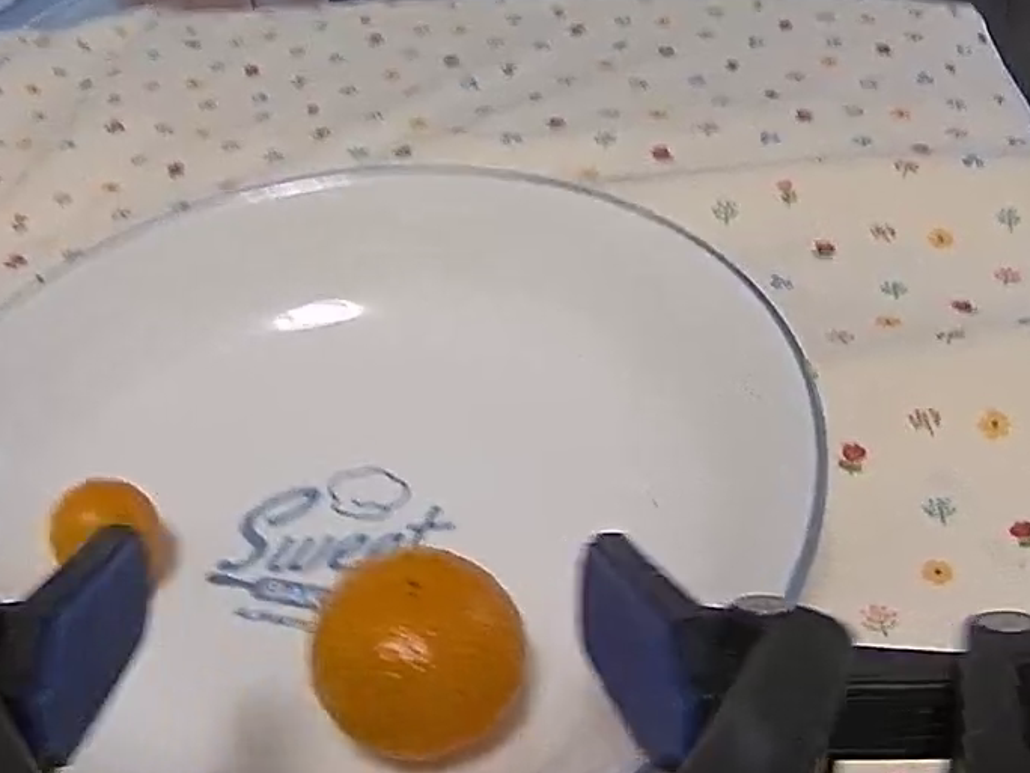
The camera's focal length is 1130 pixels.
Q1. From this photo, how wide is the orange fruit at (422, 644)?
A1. about 38 millimeters

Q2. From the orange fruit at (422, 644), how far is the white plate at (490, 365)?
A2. about 103 millimeters

